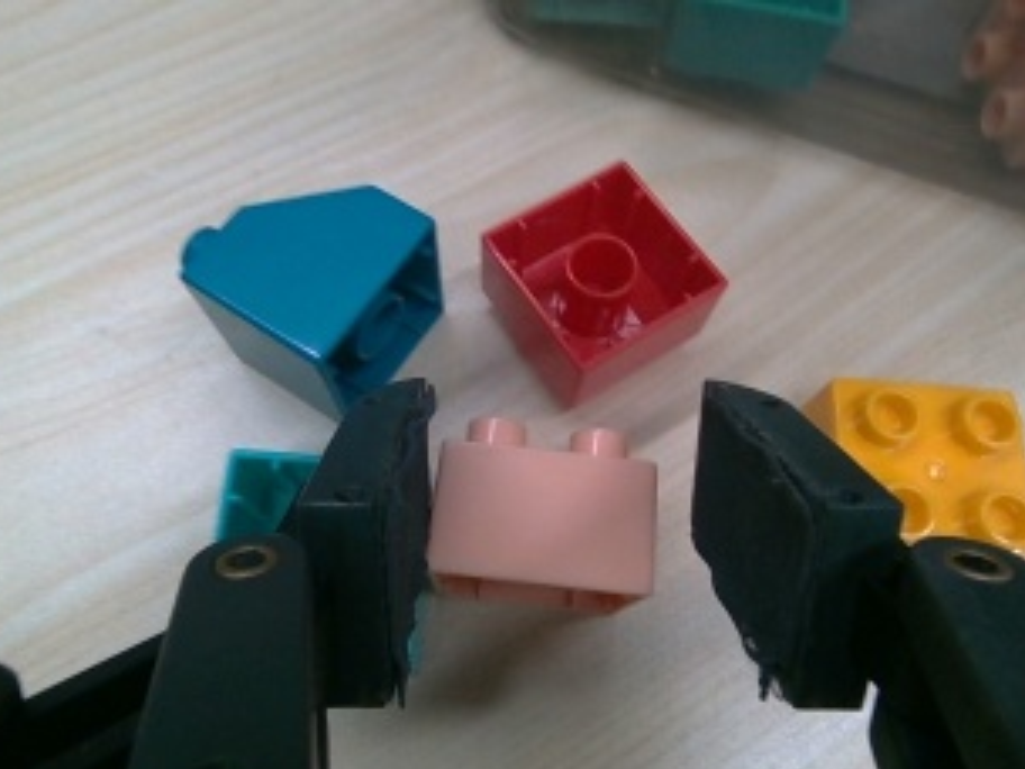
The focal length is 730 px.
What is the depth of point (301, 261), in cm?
11.8
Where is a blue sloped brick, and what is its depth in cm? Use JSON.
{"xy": [311, 288], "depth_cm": 11.6}
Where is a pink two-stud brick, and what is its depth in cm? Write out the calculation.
Location: (547, 514)
Opposite edges: (432, 504), (656, 527)
Apparent span = √((656 − 432)² + (527 − 504)²) = 225 px
Physical span ≈ 2.7 cm
Depth = focal length × physical span / apparent span = 730 × 2.7 / 225 = 8.8 cm
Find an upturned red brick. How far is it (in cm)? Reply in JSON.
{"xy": [601, 281], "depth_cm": 13.7}
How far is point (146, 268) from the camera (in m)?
0.153
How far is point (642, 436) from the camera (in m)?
0.141
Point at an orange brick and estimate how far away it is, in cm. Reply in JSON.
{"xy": [935, 463], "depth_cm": 12.0}
